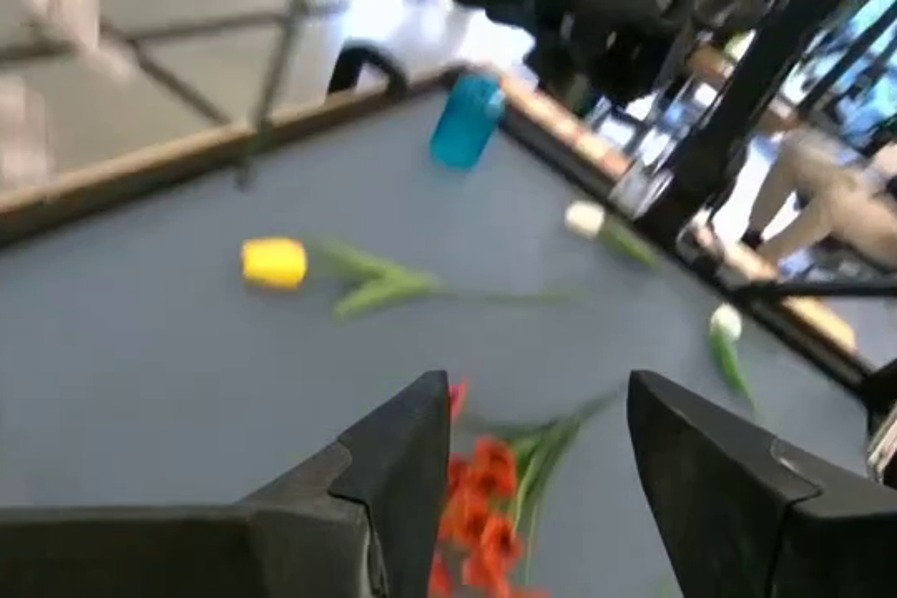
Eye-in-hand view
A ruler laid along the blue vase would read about 11.9 cm.
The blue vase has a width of 6.6 cm.
